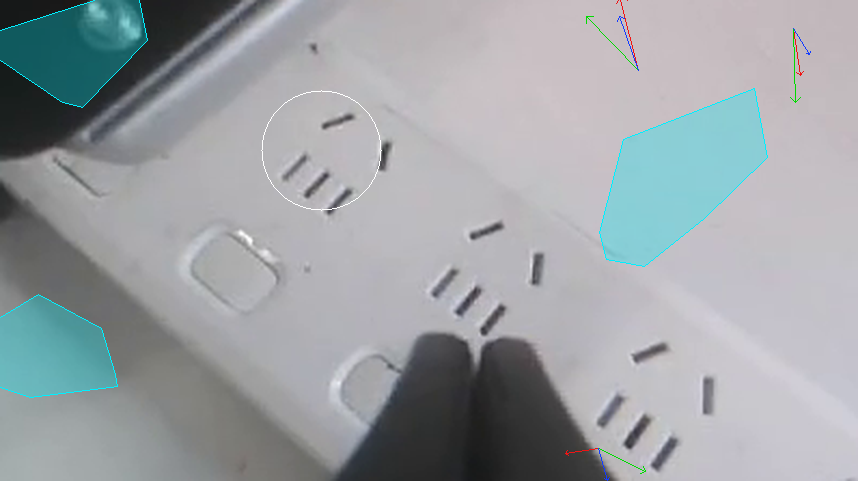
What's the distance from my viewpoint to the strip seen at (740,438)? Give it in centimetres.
20.5 cm
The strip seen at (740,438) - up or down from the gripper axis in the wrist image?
Down
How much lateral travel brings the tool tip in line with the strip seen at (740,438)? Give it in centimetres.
Right: 5.2 cm
